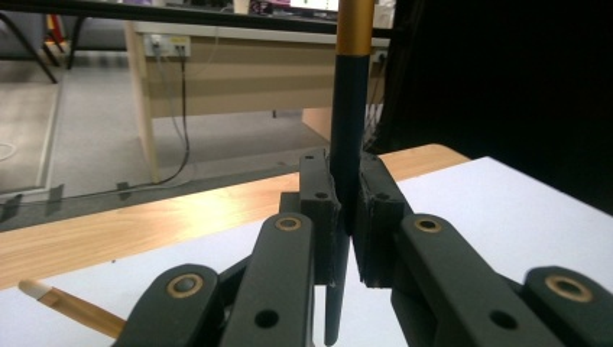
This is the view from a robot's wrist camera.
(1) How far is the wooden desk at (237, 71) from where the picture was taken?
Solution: 1.45 m from the camera.
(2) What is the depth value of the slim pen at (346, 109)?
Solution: About 0.09 m.
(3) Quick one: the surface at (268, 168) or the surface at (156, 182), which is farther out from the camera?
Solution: The surface at (268, 168) is more distant.
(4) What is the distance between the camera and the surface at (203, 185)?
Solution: Roughly 1.58 m.
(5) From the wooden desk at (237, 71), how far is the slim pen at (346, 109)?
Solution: Looks like 1.47 m.
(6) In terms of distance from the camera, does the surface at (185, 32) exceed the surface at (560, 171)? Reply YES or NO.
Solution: YES
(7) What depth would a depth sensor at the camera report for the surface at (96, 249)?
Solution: Looks like 0.30 m.
